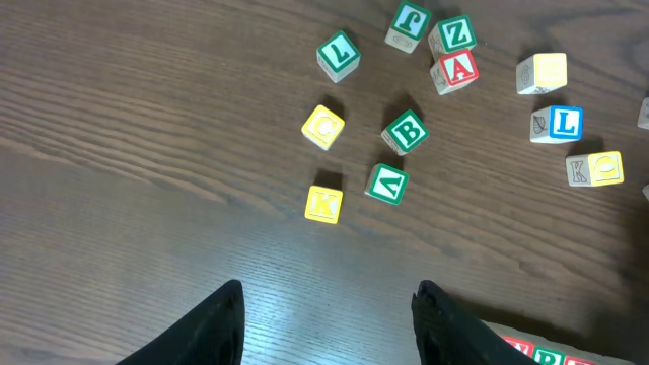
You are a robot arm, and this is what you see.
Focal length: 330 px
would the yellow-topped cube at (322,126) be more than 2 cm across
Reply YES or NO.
YES
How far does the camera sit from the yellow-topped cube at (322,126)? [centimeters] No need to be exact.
30 cm
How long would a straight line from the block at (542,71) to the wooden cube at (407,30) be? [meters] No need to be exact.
0.13 m
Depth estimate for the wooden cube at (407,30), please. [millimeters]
301 mm
